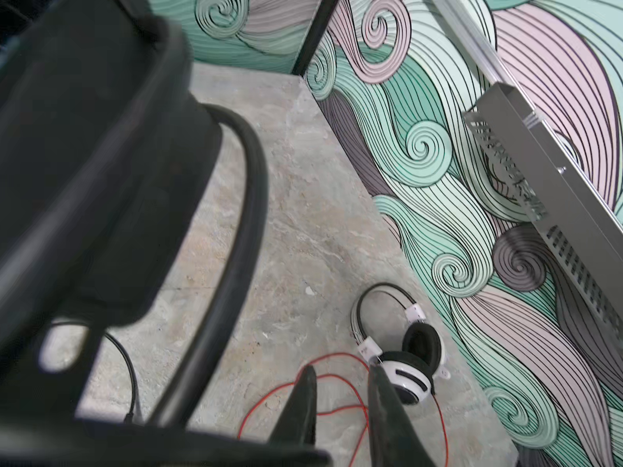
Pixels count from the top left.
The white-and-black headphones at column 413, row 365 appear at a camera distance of 0.45 m.
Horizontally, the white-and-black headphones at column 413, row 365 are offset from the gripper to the right.
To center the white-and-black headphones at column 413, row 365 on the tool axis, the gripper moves 0.13 m to the right and 0.31 m down.
